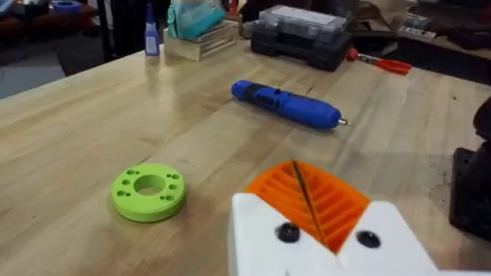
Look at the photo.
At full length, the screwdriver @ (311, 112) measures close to twenty-three centimetres.
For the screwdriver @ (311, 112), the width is four centimetres.
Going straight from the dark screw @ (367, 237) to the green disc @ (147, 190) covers thirty-one centimetres.
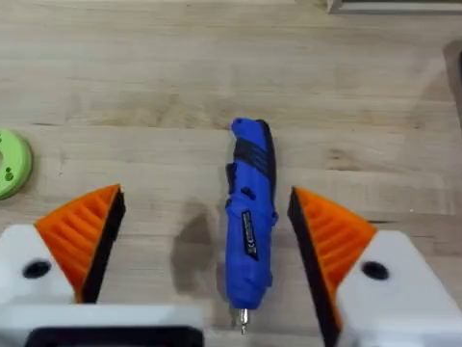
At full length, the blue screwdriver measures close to twenty centimetres.
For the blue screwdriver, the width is five centimetres.
